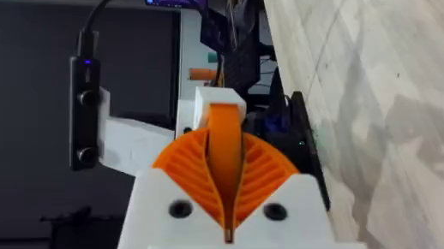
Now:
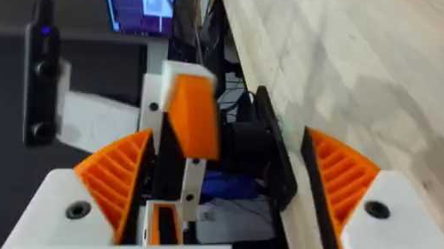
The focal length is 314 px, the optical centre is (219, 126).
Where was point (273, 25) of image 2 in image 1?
[312, 29]
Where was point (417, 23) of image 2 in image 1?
out of view
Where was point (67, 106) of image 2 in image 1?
[108, 132]
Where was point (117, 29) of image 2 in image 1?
[150, 2]
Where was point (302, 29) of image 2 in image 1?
[342, 44]
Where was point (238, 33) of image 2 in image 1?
[274, 25]
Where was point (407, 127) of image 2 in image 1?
out of view
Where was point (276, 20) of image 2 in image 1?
[315, 24]
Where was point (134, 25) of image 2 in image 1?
out of view
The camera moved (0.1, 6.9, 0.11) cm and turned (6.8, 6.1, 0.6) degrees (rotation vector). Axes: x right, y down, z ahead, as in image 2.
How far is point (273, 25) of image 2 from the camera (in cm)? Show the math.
Same point in image 1: (312, 29)
Lens distortion: small
Without the rotation = (312, 29) rotated by (-6.8, -6.1, -0.6) degrees = (274, 70)
Disparity in y = 70 - 25 = 45 px
Pixels from centre = 70 - 126 = -56 px
Depth = (focal length * move down - pixels from centre * move ahead) / disparity = (314 * 6.9 - (-56) * 0.11) / 45 = (2166.6 - (-6.16)) / 45 = 2172.76 / 45 = 48.3 cm
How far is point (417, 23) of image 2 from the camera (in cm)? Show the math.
Same point in image 1: out of view, so can't triangulate
Depth by eye ~ 22.4 cm
